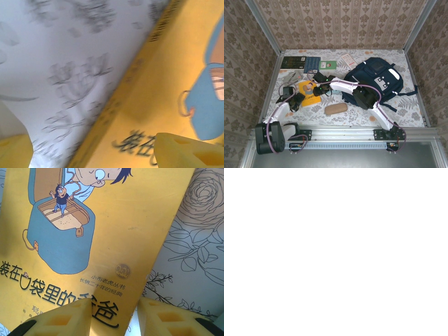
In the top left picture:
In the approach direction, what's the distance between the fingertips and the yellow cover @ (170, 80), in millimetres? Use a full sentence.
Along the gripper's pointing direction, the yellow cover @ (170, 80) lies ahead of the fingertips by 24 millimetres.
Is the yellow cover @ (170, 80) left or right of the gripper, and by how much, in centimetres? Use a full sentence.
The arm's lateral step to align the jaws with the yellow cover @ (170, 80) is 4.6 centimetres right.
